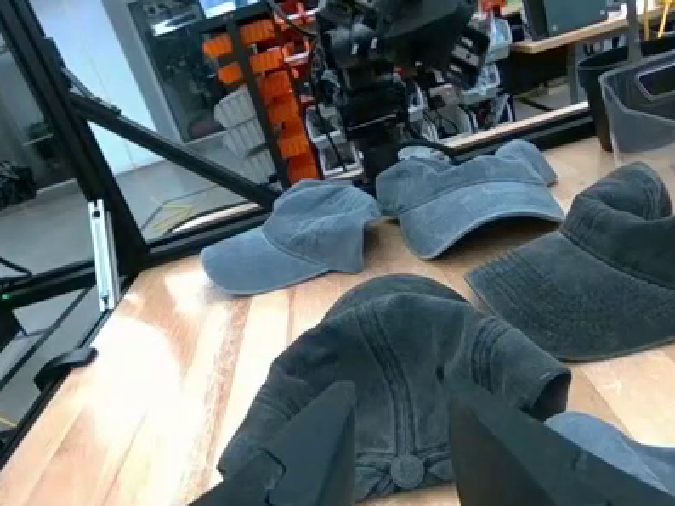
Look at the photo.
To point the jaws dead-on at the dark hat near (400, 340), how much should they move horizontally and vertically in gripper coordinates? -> 2.3 cm to the right and 7.6 cm down.
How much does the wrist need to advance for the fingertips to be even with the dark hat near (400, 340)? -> 20.5 cm.
